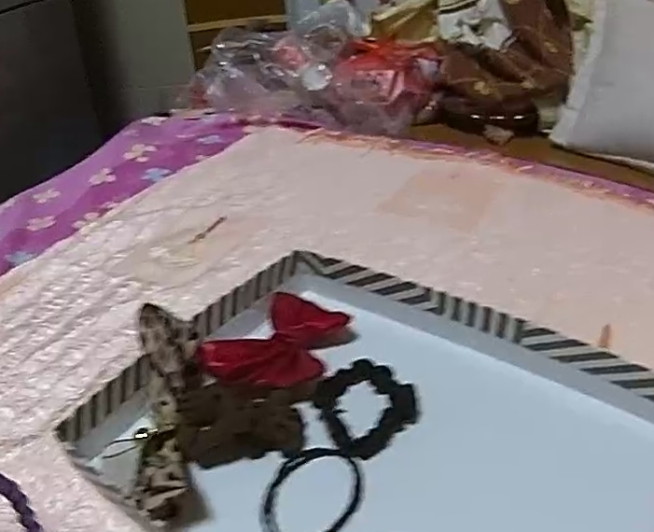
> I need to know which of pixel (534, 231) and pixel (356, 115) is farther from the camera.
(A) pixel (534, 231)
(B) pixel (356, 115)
(B) pixel (356, 115)
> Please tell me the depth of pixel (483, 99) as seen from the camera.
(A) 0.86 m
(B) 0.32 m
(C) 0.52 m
(A) 0.86 m
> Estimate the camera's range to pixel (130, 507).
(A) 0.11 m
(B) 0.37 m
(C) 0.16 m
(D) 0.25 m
(D) 0.25 m
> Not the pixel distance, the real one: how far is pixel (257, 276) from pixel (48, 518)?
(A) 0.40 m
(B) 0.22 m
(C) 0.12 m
(B) 0.22 m
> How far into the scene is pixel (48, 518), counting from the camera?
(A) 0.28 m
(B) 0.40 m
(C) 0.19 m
(A) 0.28 m
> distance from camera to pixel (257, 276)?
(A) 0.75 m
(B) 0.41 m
(B) 0.41 m
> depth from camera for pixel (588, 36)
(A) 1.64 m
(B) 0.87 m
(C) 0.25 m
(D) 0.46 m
(B) 0.87 m
